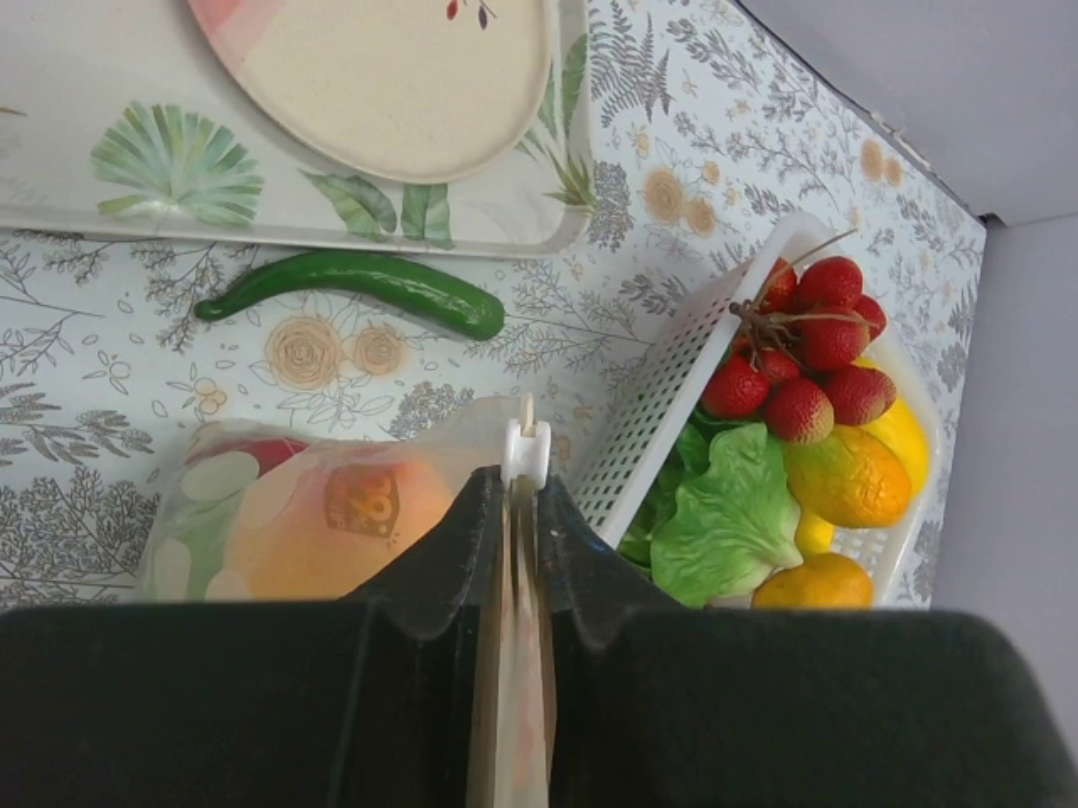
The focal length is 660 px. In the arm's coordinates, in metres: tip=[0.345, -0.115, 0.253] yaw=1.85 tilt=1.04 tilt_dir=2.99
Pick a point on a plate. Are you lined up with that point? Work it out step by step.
Plate: pixel (405, 68)
Going straight down, the gripper lands at: (262, 452)
Error right in the picture ≈ 0.064 m
Error up in the picture ≈ 0.208 m
Picture right, in the arm's axes = (cos(yaw), sin(yaw)) = (cos(1.85), sin(1.85)) = (-0.276, 0.961)
Picture up, in the arm's axes = (-sin(yaw), cos(yaw)) = (-0.961, -0.276)
Move = error right × picture right + error up × picture up = 0.064 × (-0.276, 0.961) + 0.208 × (-0.961, -0.276) = (-0.218, 0.004) m
Target = tip + move = (0.345, -0.115) + (-0.218, 0.004) = (0.127, -0.111) m
Distance to move = √((-0.218)² + 0.004²) = 0.218 m
Lined up (within 0.02 m)? 0.218 ≥ 0.02, so no
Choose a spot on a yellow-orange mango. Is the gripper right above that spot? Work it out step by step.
Yellow-orange mango: pixel (853, 475)
Going straight down, the gripper lands at: (262, 452)
Error right in the picture ≈ 0.319 m
Error up in the picture ≈ -0.016 m
Picture right, in the arm's axes = (cos(yaw), sin(yaw)) = (cos(1.85), sin(1.85)) = (-0.276, 0.961)
Picture up, in the arm's axes = (-sin(yaw), cos(yaw)) = (-0.961, -0.276)
Move = error right × picture right + error up × picture up = 0.319 × (-0.276, 0.961) + (-0.016) × (-0.961, -0.276) = (-0.073, 0.311) m
Target = tip + move = (0.345, -0.115) + (-0.073, 0.311) = (0.272, 0.196) m
Distance to move = √((-0.073)² + 0.311²) = 0.319 m
Lined up (within 0.02 m)? 0.319 ≥ 0.02, so no
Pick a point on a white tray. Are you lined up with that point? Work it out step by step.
White tray: pixel (661, 419)
Going straight down, the gripper lands at: (262, 452)
Error right in the picture ≈ 0.189 m
Error up in the picture ≈ 0.019 m
Picture right, in the arm's axes = (cos(yaw), sin(yaw)) = (cos(1.85), sin(1.85)) = (-0.276, 0.961)
Picture up, in the arm's axes = (-sin(yaw), cos(yaw)) = (-0.961, -0.276)
Move = error right × picture right + error up × picture up = 0.189 × (-0.276, 0.961) + 0.019 × (-0.961, -0.276) = (-0.070, 0.176) m
Target = tip + move = (0.345, -0.115) + (-0.070, 0.176) = (0.275, 0.061) m
Distance to move = √((-0.070)² + 0.176²) = 0.189 m
Lined up (within 0.02 m)? 0.189 ≥ 0.02, so no
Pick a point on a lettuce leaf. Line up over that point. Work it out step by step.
Lettuce leaf: pixel (735, 524)
Going straight down, the gripper lands at: (262, 452)
Error right in the picture ≈ 0.241 m
Error up in the picture ≈ -0.043 m
Picture right, in the arm's axes = (cos(yaw), sin(yaw)) = (cos(1.85), sin(1.85)) = (-0.276, 0.961)
Picture up, in the arm's axes = (-sin(yaw), cos(yaw)) = (-0.961, -0.276)
Move = error right × picture right + error up × picture up = 0.241 × (-0.276, 0.961) + (-0.043) × (-0.961, -0.276) = (-0.025, 0.243) m
Target = tip + move = (0.345, -0.115) + (-0.025, 0.243) = (0.320, 0.128) m
Distance to move = √((-0.025)² + 0.243²) = 0.244 m
Already lined up (within 0.02 m)? 0.244 ≥ 0.02, so no
